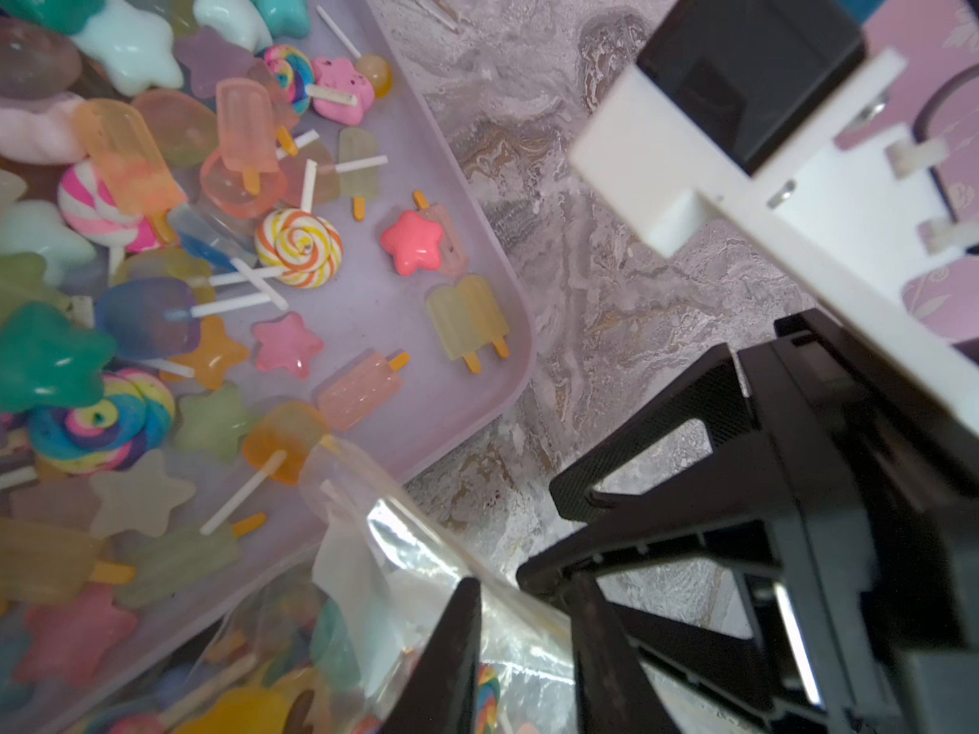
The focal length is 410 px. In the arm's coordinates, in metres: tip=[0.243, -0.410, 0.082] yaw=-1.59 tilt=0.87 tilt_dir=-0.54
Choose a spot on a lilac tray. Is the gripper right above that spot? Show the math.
Lilac tray: pixel (363, 312)
Spot straight below the gripper: (435, 551)
Error right in the picture ≈ -0.033 m
Error up in the picture ≈ 0.080 m
Picture right, in the arm's axes = (cos(yaw), sin(yaw)) = (cos(-1.59), sin(-1.59)) = (-0.019, -1.000)
Picture up, in the arm's axes = (-sin(yaw), cos(yaw)) = (1.000, -0.019)
Move = error right · picture right + error up · picture up = -0.033 · (-0.019, -1.000) + 0.080 · (1.000, -0.019) = (0.081, 0.031) m
Goal = tip + move = (0.243, -0.410) + (0.081, 0.031) = (0.324, -0.379) m
Length of the move = √(0.081² + 0.031²) = 0.087 m
Lined up (within 0.02 m)? 0.087 ≥ 0.02, so no
